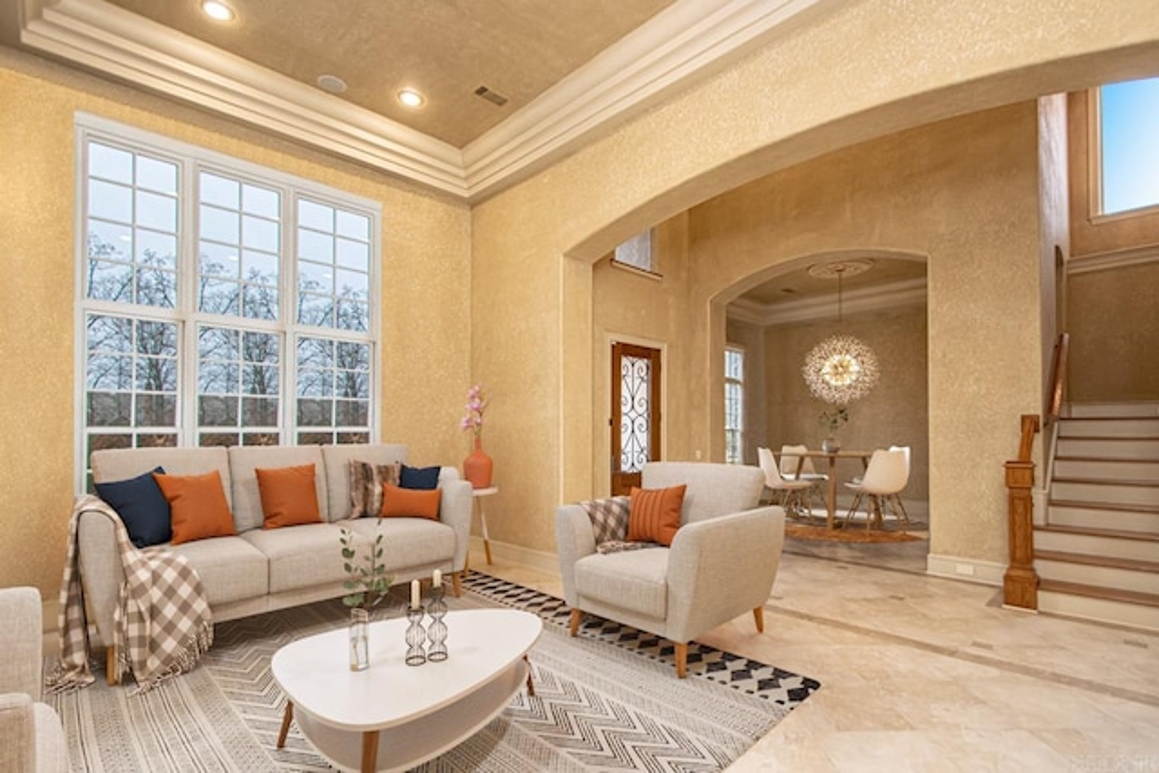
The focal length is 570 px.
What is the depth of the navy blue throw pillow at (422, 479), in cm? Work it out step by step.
Edge pixels: (398, 477), (439, 478)
Physical span ≈ 29.8 cm
Span in pixels = sqrt((439 - 398)^2 + (478 - 477)^2) = 41 px
Distance = focal length * physical span / span in pixels = 570 * 29.8 / 41 = 414.3 cm
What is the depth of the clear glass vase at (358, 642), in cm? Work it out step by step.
Edge pixels: (358, 606), (359, 671)
Physical span ≈ 22.5 cm
Span in pixels = sqrt((359 - 358)^2 + (671 - 606)^2) = 65 px
Distance = focal length * physical span / span in pixels = 570 * 22.5 / 65 = 197.3 cm
